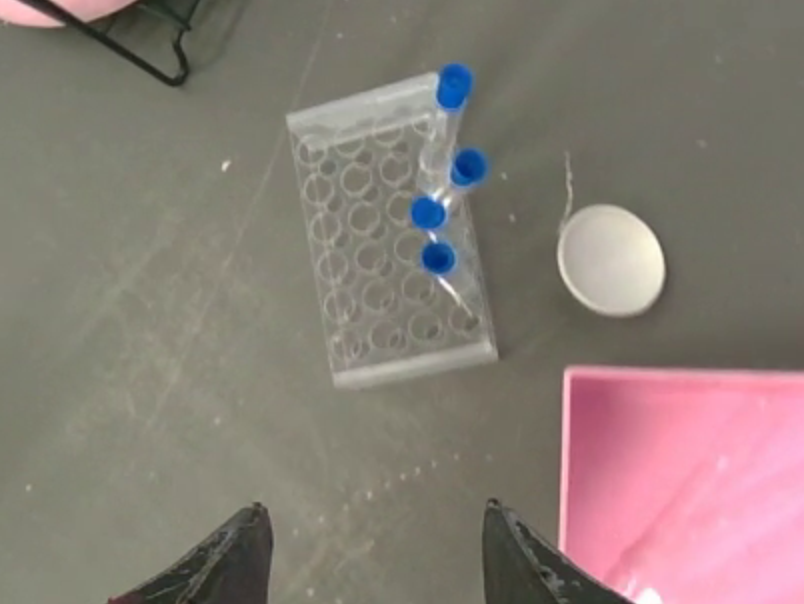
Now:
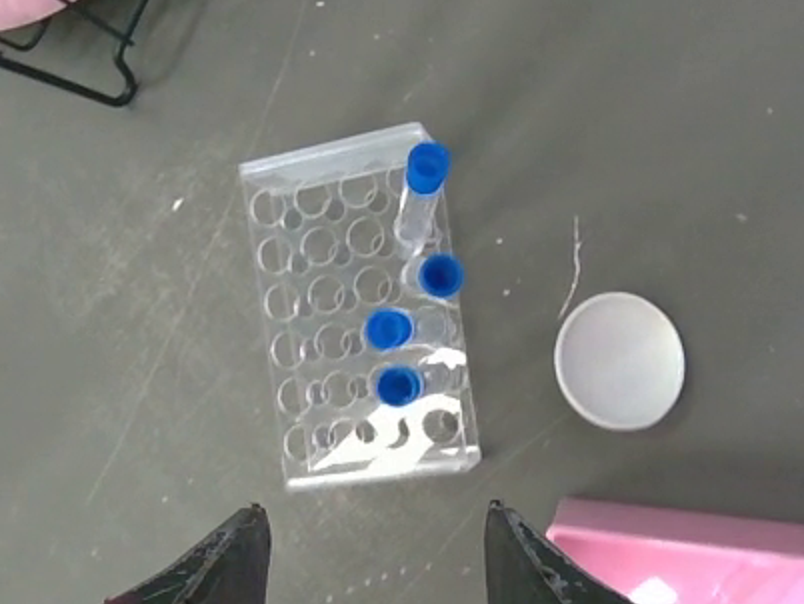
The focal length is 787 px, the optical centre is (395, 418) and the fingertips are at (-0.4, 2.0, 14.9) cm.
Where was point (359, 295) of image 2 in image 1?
[391, 217]
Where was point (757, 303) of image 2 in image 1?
[720, 208]
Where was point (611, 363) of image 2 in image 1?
[604, 262]
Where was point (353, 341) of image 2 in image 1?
[387, 255]
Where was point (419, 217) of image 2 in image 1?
[440, 150]
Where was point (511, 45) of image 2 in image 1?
[506, 19]
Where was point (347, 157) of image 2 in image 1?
[376, 105]
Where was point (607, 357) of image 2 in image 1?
[601, 258]
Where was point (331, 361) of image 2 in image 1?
[369, 273]
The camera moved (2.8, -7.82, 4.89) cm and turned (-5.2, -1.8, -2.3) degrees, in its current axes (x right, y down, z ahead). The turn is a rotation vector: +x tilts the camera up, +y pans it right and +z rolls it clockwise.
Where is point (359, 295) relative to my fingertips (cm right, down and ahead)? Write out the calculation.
In image 1: (391, 217)
Lens distortion: small
Corrected for the turn = (391, 217) rotated by (5.2, 1.8, 2.3) degrees = (426, 139)
Disparity in y = 139 - 295 = -156 px
Pixels from centre = 139 - 418 = -279 px
Depth = (focal length * move down - pixels from centre * move ahead) / disparity = (787 * (-7.82) - (-279) * 4.89) / (-156) = (-6154.34 - (-1364.31)) / (-156) = -4790.03 / (-156) = 30.7 cm
Right of the camera = (x - centre x) * depth / focal length = (359 - 395) * 30.7 / 787 = -1.4 cm
Down from the camera = (y - centre y) * depth / focal length = (295 - 418) * 30.7 / 787 = -4.8 cm
From the fingertips = (right, down, depth) - fingertips = (-1.4, -4.8, 30.7) - (-0.4, 2.0, 14.9) = (-1.0, -6.8, 15.8) cm
Would closing now pinch that exact spot? no
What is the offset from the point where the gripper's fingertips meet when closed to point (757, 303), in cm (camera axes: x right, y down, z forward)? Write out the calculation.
In image 1: (720, 208)
Lens distortion: small
Corrected for the turn = (720, 208) rotated by (5.2, 1.8, 2.3) degrees = (769, 140)
Disparity in y = 140 - 303 = -163 px
Pixels from centre = 140 - 418 = -278 px
Depth = (focal length * move down - pixels from centre * move ahead) / disparity = (787 * (-7.82) - (-278) * 4.89) / (-163) = (-6154.34 - (-1359.42)) / (-163) = -4794.92 / (-163) = 29.4 cm
Right of the camera = (x - centre x) * depth / focal length = (757 - 395) * 29.4 / 787 = 13.5 cm
Down from the camera = (y - centre y) * depth / focal length = (303 - 418) * 29.4 / 787 = -4.3 cm
From the fingertips = (right, down, depth) - fingertips = (13.5, -4.3, 29.4) - (-0.4, 2.0, 14.9) = (13.9, -6.3, 14.5) cm
Would closing now pinch that exact spot? no
